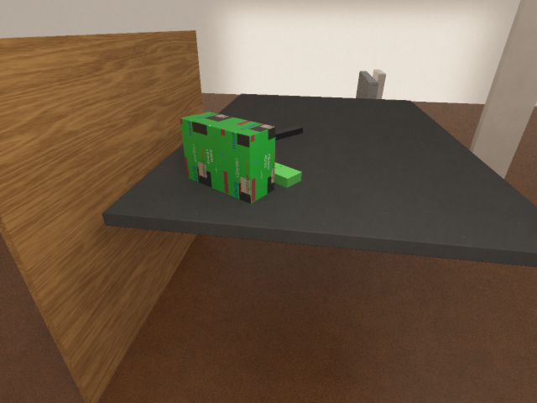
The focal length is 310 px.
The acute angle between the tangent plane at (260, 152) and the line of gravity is 0°.
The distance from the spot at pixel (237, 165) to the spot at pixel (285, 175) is 0.13 m.
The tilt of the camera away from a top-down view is 61°.
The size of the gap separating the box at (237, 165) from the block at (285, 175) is 0.03 m.
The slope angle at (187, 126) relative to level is 90°.
